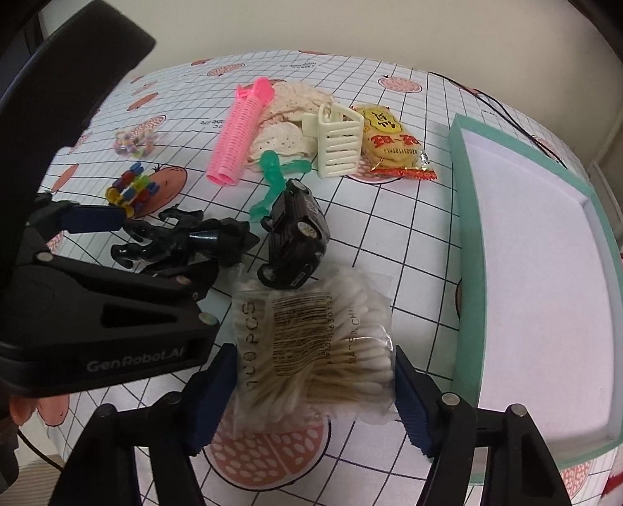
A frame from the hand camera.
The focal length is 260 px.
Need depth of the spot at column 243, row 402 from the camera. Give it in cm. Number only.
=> 9.3
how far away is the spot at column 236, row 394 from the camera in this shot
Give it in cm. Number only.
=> 9.5
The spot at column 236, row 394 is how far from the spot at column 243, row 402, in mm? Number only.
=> 5
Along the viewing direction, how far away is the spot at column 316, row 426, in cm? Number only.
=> 10.4
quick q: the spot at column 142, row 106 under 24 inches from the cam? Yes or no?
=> yes
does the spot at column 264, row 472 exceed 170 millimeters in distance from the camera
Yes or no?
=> no
